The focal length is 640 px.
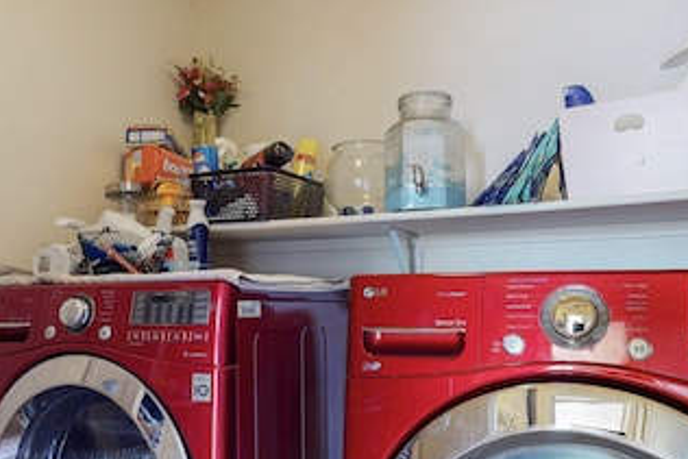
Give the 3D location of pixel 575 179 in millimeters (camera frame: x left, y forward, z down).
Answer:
(-499, 1585, -101)

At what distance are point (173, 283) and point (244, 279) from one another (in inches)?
5.6

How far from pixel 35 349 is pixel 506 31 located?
157 cm

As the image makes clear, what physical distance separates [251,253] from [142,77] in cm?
68

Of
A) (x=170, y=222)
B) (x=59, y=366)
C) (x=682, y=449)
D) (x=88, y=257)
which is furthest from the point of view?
(x=170, y=222)

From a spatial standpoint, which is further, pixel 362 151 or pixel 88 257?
pixel 362 151

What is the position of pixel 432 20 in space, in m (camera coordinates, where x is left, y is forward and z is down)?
(-0.24, 2.12, -0.62)

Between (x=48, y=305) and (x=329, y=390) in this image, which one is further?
(x=329, y=390)

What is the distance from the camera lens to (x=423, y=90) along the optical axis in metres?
2.07

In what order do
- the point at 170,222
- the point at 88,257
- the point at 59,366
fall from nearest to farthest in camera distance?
the point at 59,366 → the point at 88,257 → the point at 170,222

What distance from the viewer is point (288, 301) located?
4.71 feet

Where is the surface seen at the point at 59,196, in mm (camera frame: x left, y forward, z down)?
(790, 1691, -93)

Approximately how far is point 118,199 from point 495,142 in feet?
3.67

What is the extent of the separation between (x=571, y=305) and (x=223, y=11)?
1.78m

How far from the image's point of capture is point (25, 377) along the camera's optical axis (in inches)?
49.9

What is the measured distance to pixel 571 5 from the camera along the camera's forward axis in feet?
6.59

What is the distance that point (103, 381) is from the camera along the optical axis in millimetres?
1201

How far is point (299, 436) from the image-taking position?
144cm

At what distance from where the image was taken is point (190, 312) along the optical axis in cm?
119

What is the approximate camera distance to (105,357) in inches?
47.8

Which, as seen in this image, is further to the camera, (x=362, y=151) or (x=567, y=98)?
(x=362, y=151)

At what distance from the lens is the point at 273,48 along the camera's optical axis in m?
2.29

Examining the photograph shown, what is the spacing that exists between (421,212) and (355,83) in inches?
25.9
